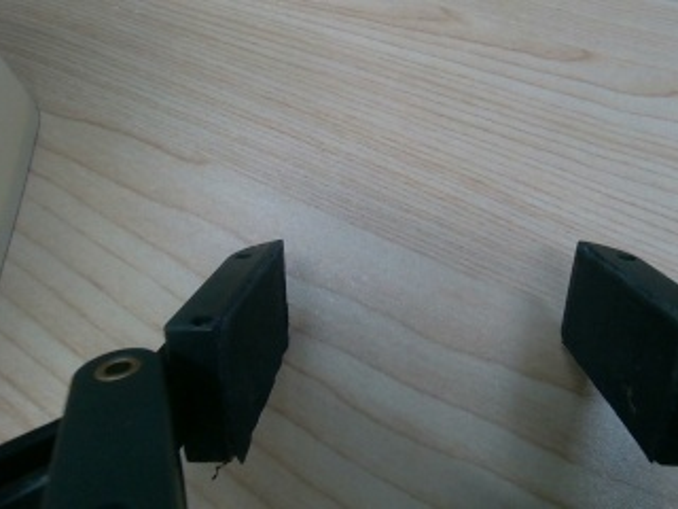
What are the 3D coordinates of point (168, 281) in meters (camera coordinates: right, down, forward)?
(-0.043, 0.007, 0.120)

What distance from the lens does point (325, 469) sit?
95 millimetres

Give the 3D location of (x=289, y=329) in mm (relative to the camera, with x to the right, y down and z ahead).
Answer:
(-12, 18, 111)

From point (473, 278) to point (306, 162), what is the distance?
0.06 m

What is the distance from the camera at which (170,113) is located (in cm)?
14.9

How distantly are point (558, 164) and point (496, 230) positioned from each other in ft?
0.10

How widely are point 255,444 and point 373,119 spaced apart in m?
0.10

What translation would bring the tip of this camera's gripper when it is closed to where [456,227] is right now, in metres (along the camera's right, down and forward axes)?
(0.012, -0.013, 0.008)

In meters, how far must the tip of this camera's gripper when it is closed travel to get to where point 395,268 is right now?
0.007

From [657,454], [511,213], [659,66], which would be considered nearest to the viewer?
[657,454]

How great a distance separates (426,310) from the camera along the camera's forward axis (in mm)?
109

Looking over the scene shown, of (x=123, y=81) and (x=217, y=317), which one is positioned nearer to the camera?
(x=217, y=317)

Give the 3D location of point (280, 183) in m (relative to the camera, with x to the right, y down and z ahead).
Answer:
(-0.016, -0.020, 0.132)

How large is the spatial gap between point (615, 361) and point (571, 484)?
33 mm

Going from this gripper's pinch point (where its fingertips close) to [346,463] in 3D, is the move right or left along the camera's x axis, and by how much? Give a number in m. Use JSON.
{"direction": "left", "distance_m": 0.017}

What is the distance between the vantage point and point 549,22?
15.6 centimetres

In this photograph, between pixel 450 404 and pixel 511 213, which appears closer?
pixel 450 404

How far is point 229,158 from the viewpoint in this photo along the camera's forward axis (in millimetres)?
138

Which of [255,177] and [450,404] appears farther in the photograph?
[255,177]

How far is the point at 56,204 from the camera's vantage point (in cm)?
13.5

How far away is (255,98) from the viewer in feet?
0.49

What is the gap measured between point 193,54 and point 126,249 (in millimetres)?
77

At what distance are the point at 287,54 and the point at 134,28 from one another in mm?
59

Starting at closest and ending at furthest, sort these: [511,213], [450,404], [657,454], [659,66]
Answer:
[657,454], [450,404], [511,213], [659,66]

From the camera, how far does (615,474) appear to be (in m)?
0.09

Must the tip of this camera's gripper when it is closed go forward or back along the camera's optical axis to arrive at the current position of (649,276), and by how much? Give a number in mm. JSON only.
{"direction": "back", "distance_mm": 41}

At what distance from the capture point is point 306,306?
11.3 centimetres
